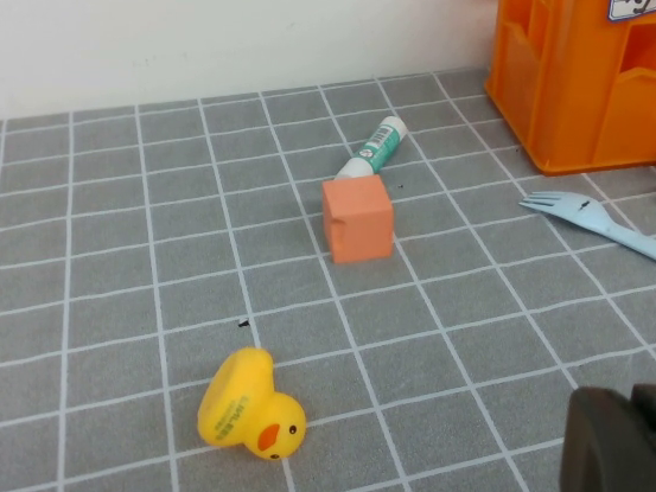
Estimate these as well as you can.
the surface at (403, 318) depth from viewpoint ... 39.7 cm
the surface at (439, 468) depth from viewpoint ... 32.4 cm
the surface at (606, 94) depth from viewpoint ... 45.8 cm
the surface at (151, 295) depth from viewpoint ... 41.9 cm
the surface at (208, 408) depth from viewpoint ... 31.8 cm
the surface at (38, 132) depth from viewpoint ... 56.8 cm
